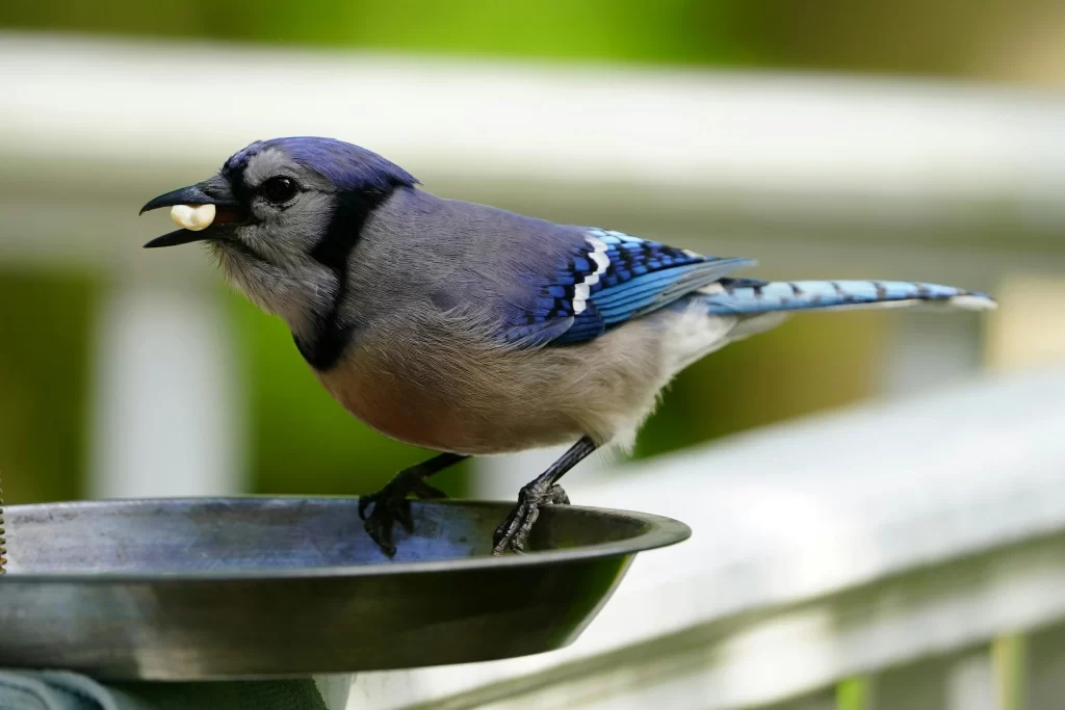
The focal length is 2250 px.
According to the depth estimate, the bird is 66.7 cm from the camera.
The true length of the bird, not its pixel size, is 24.5 cm.
